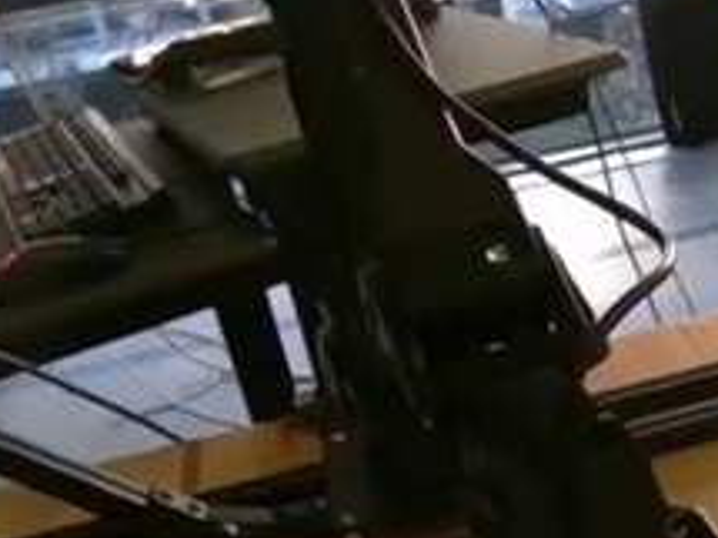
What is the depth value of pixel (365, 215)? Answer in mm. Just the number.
465
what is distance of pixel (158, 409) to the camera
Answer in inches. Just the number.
107.0
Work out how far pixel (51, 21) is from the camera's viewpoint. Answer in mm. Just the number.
3723
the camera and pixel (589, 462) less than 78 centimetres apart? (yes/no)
Yes
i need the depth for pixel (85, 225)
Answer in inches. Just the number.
46.2
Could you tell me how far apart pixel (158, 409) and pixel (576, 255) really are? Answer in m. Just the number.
1.216
